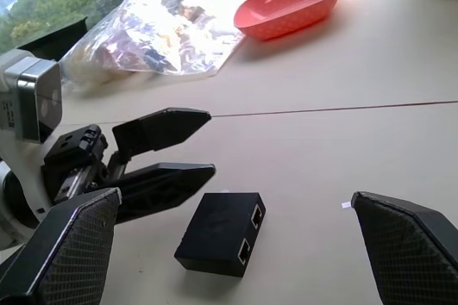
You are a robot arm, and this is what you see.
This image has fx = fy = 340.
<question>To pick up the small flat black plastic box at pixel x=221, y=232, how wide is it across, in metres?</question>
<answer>0.048 m</answer>
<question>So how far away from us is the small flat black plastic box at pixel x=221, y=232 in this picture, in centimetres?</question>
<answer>22.1 cm</answer>
